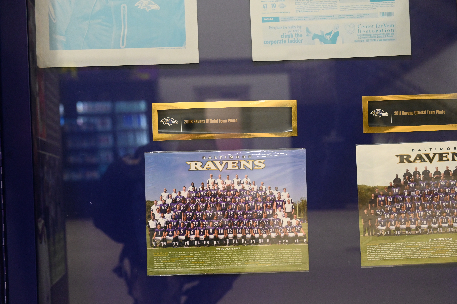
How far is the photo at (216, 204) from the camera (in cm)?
158.0
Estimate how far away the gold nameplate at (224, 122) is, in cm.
158.3
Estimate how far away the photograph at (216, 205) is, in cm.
158.0
